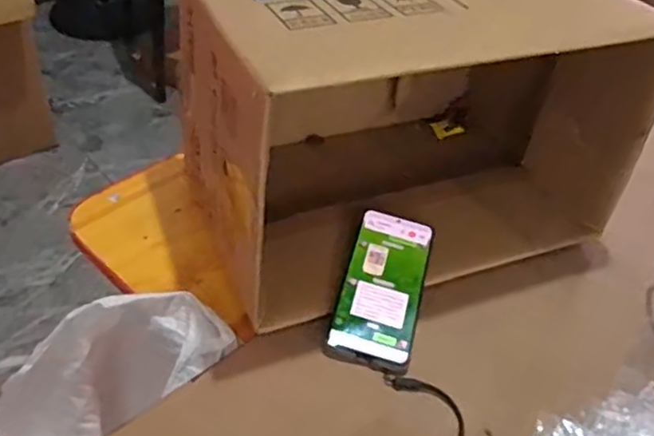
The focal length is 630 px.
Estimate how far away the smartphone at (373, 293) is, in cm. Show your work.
Opposite edges: (402, 217), (365, 364)
Physical span parallel to the image plane ≈ 14.5 cm
Span in pixels = √((402 − 365)² + (364 − 217)²) = 152 px
Depth = focal length × physical span ÷ span in pixels = 630 × 14.5 ÷ 152 = 60.1 cm
